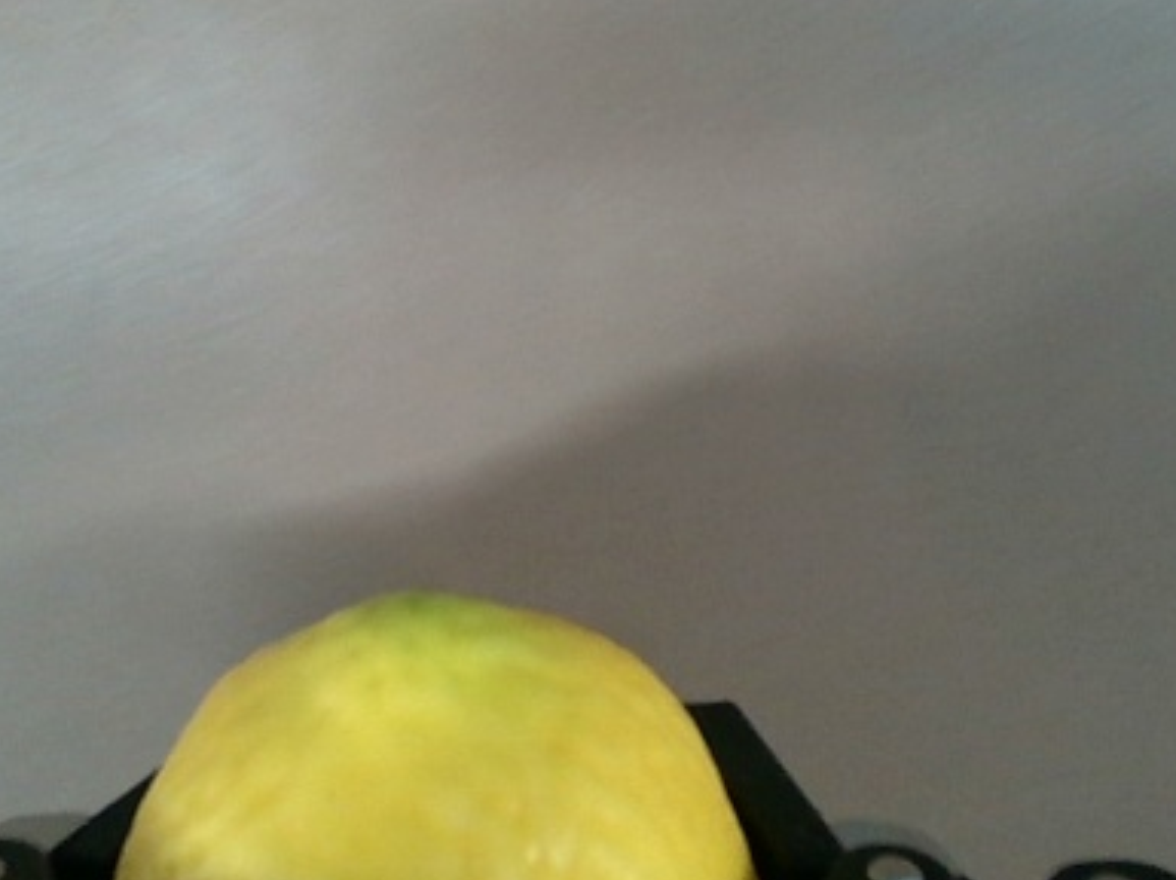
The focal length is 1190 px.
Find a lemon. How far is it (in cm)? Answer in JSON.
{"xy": [444, 820], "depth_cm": 9.5}
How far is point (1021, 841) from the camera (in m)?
0.213
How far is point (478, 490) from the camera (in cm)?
19.9
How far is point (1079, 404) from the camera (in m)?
0.199
